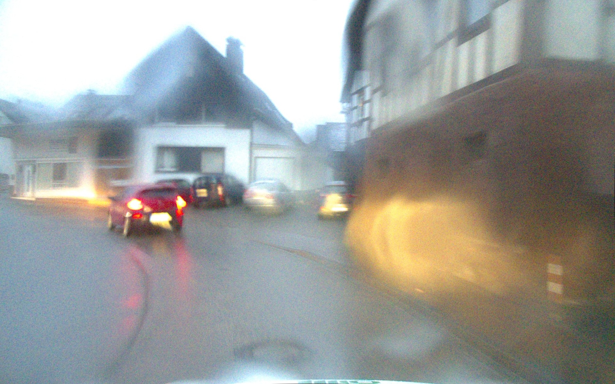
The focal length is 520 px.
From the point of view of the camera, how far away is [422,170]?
996 centimetres

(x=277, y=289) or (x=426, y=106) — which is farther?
(x=426, y=106)

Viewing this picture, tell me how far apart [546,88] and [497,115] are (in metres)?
0.87

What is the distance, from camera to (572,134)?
642 cm

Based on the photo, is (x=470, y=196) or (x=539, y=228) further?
(x=470, y=196)

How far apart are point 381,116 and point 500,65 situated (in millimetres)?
5424

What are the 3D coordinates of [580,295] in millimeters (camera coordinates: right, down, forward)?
(3328, 1263, 6419)

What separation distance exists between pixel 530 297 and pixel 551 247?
0.64 metres

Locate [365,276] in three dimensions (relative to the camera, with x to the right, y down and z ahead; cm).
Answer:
(88, 138, 853)

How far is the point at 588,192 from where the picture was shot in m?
6.45

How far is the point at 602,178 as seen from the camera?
643 cm

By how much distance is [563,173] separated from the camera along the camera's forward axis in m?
6.41

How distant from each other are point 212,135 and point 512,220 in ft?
78.9

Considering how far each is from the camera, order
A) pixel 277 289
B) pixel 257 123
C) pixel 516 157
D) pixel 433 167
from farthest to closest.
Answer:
pixel 257 123 > pixel 433 167 > pixel 277 289 > pixel 516 157

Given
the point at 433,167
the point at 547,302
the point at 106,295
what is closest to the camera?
the point at 547,302

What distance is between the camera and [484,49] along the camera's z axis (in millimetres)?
7735

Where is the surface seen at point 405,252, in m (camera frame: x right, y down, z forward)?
(1.88, 1.22, 10.44)

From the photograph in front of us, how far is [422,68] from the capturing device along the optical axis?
9890 millimetres

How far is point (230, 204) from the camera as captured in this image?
80.9ft

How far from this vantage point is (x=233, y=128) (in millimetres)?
29019

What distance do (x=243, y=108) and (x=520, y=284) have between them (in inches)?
937

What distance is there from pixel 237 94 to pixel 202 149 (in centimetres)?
357

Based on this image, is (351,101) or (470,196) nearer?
(470,196)
